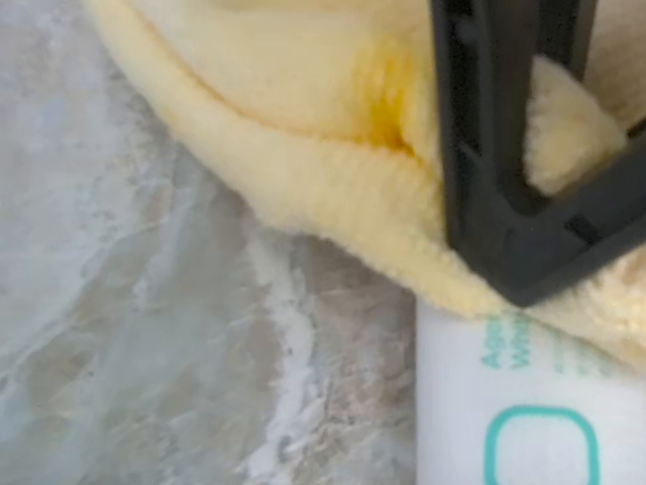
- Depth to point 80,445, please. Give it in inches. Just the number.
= 5
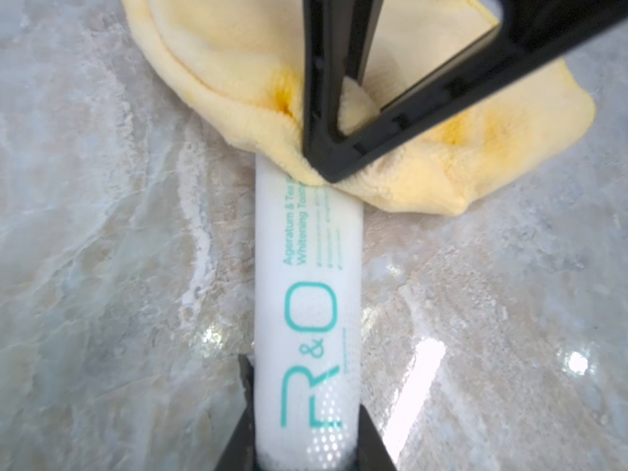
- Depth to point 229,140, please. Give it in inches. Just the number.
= 4
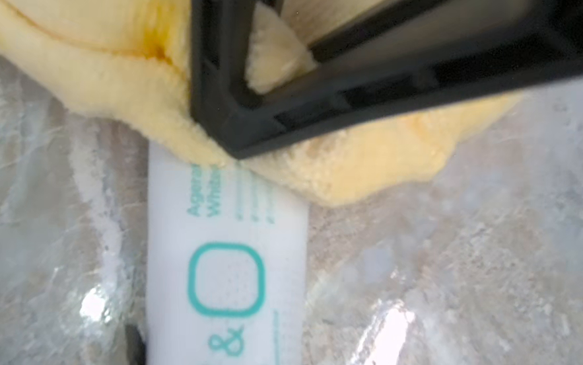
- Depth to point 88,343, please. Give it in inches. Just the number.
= 4
